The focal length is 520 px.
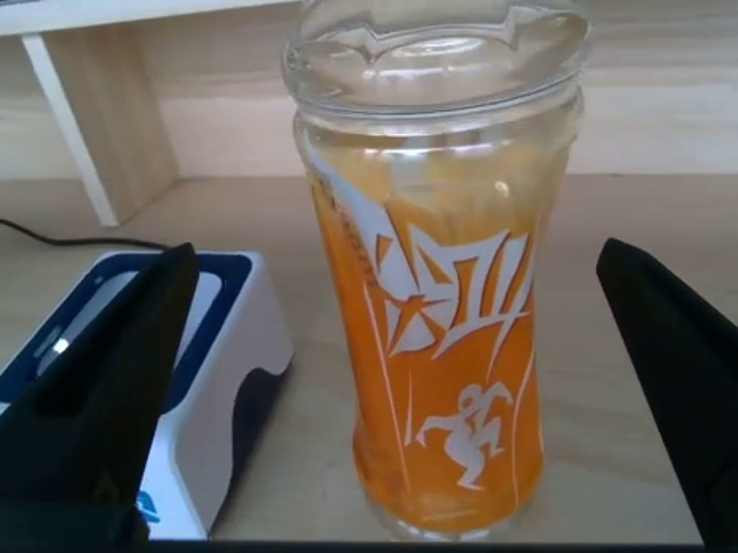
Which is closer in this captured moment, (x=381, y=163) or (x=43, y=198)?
(x=381, y=163)

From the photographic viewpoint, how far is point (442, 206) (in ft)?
0.391

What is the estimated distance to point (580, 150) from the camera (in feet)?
1.417

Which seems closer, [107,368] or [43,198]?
[107,368]

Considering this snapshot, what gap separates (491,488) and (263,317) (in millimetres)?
128

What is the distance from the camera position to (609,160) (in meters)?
0.430

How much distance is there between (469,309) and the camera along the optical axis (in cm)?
13.6

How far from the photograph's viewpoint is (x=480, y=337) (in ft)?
0.464

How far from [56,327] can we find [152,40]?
1.128ft

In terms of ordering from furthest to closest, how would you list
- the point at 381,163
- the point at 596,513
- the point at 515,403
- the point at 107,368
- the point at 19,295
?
the point at 19,295 > the point at 596,513 > the point at 515,403 > the point at 381,163 > the point at 107,368

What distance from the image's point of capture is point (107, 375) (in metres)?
0.082

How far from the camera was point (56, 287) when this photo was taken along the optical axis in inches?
15.05

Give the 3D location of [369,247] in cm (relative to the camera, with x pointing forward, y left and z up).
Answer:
(12.9, 0.0, 0.7)

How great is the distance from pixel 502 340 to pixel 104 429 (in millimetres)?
103

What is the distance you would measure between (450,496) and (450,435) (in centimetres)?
2.8

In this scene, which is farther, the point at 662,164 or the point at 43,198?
the point at 43,198

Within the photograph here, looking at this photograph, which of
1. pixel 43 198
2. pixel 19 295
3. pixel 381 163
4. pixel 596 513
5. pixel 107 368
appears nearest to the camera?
pixel 107 368

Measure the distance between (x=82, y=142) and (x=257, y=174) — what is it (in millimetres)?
157

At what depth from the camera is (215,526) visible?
0.218 metres

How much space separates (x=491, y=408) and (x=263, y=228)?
1.012 feet

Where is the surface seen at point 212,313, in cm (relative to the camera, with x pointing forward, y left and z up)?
(22.5, 6.8, -1.6)

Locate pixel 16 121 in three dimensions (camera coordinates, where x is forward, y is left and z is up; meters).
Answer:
(0.555, 0.381, 0.167)

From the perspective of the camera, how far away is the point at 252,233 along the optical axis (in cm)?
42.6
